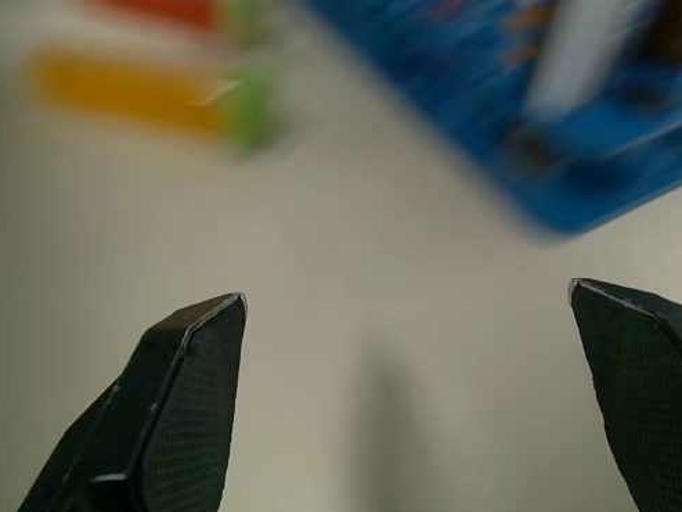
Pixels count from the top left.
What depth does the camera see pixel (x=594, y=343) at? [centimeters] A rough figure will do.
9 centimeters
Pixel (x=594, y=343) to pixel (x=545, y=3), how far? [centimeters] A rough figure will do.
15 centimeters
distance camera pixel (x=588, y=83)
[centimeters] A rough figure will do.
20 centimeters
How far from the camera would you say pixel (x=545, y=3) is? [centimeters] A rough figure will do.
19 centimeters
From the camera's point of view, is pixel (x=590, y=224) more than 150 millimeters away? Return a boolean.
True
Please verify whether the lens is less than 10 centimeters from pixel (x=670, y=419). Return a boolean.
True
